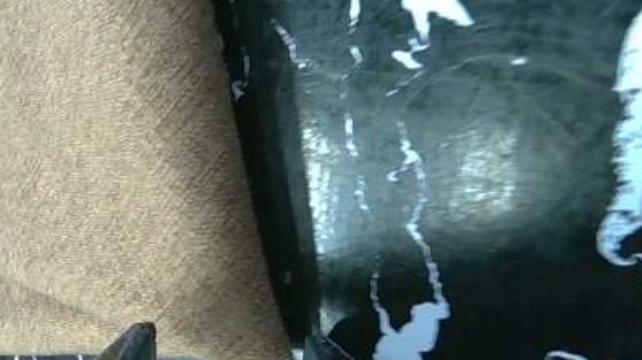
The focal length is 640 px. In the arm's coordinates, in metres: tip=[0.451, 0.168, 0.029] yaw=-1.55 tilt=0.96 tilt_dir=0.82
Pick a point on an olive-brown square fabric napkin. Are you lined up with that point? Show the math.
Olive-brown square fabric napkin: at (55, 199)
Going straight down, the gripper lands at: (230, 338)
Gap right in the picture ≈ -0.076 m
Gap up in the picture ≈ 0.025 m
Picture right, in the arm's axes = (cos(yaw), sin(yaw)) = (cos(-1.55), sin(-1.55)) = (0.021, -1.000)
Picture up, in the arm's axes = (-sin(yaw), cos(yaw)) = (1.000, 0.021)
Move = gap right * picture right + gap up * picture up = -0.076 * (0.021, -1.000) + 0.025 * (1.000, 0.021) = (0.023, 0.077) m
New position = tip + move = (0.451, 0.168) + (0.023, 0.077) = (0.474, 0.245) m
Length of the move = sqrt(0.023^2 + 0.077^2) = 0.080 m
Lined up (within 0.02 m)? 0.080 >= 0.02, so no
